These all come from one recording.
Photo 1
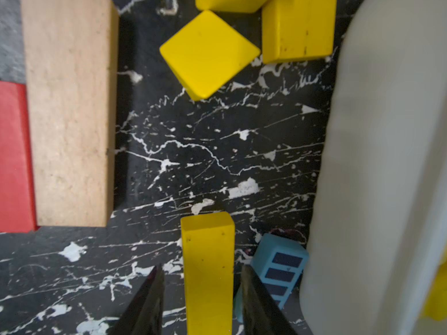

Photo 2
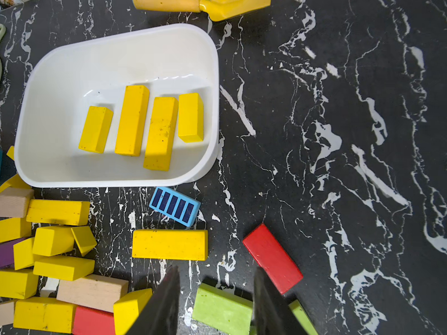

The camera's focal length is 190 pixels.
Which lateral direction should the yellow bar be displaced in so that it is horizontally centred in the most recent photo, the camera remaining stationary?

Right

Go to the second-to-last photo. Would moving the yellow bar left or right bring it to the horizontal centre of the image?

Left

